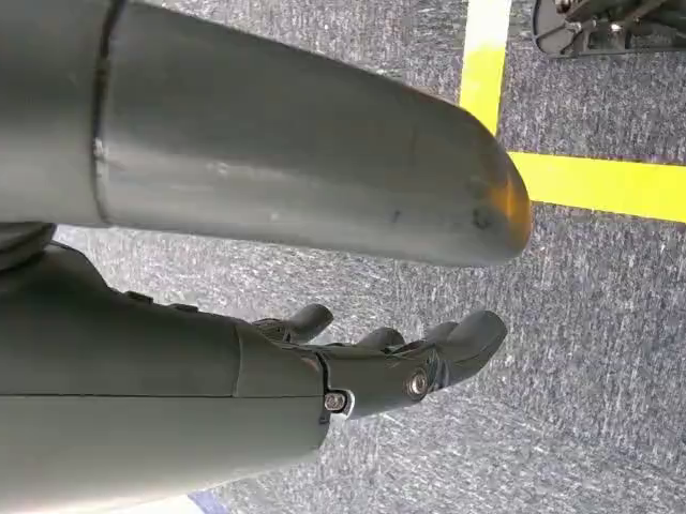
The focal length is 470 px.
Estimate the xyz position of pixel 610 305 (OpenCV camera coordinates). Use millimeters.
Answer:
(311, 57, 514)

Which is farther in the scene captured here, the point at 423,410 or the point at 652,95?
the point at 423,410

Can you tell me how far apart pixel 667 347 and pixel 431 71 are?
0.450 metres

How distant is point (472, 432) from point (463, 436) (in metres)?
0.019

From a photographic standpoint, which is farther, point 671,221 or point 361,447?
point 361,447

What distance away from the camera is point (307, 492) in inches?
38.75

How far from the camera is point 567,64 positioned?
50.5 centimetres

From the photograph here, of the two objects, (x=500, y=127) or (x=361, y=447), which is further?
(x=361, y=447)

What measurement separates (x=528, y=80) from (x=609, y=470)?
487 mm

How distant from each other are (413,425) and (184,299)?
70.3cm

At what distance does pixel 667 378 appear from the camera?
48.6 centimetres

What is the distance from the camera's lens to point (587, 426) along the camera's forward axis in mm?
554

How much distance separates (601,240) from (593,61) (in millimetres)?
198

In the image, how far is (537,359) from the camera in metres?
0.585

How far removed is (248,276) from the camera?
997 millimetres

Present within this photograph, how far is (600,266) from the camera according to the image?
51.5cm

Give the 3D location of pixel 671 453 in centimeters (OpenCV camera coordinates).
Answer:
(37.4, 22.4, 49.5)

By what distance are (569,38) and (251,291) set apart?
2.440 feet

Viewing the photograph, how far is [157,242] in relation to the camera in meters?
1.250

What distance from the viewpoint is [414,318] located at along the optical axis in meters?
0.716

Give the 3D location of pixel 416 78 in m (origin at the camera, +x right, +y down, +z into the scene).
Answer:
(0.104, -0.251, 0.645)
